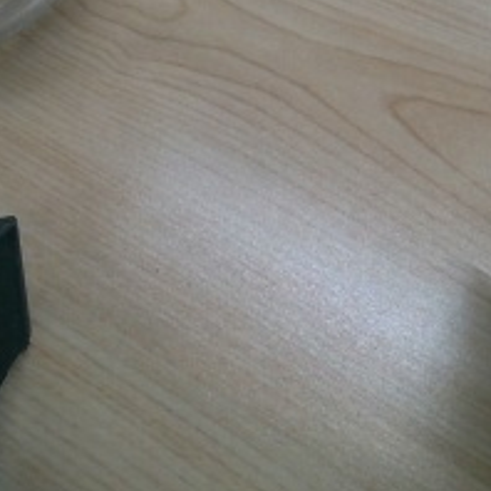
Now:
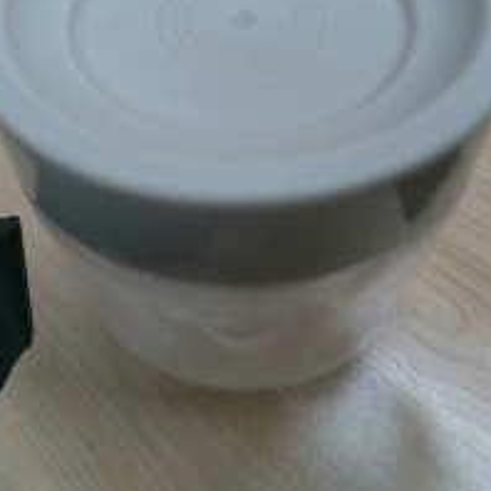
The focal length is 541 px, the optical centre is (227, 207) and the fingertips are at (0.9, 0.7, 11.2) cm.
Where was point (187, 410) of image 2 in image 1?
out of view
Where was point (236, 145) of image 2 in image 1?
out of view
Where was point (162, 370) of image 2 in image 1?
out of view
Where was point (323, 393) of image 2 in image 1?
[27, 88]
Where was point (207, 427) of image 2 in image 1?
out of view
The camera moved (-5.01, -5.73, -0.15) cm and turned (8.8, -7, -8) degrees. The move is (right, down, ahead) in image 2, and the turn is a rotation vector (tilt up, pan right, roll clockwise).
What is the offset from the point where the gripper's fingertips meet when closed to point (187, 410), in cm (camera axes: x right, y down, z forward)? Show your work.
In image 1: out of view, so can't triangulate
Depth by eye ≈ 12.9 cm
Right of the camera = (x − centre x) × depth ÷ focal length = (187 − 227) × 12.9 ÷ 541 = -1.0 cm
Down from the camera = (y − centre y) × depth ÷ focal length = (410 − 207) × 12.9 ÷ 541 = 4.8 cm
Offset = (right, down, depth) − fingertips = (-1.0, 4.8, 12.9) − (0.9, 0.7, 11.2) = (-1.9, 4.1, 1.7) cm
Between the fingers? no
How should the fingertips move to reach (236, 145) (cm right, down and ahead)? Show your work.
In image 1: out of view, so can't triangulate
Depth by eye ≈ 7.9 cm
Right of the camera = (x − centre x) × depth ÷ focal length = (236 − 227) × 7.9 ÷ 541 = 0.1 cm
Down from the camera = (y − centre y) × depth ÷ focal length = (145 − 207) × 7.9 ÷ 541 = -0.9 cm
Offset = (right, down, depth) − fingertips = (0.1, -0.9, 7.9) − (0.9, 0.7, 11.2) = (-0.8, -1.6, -3.3) cm
Between the fingers? no
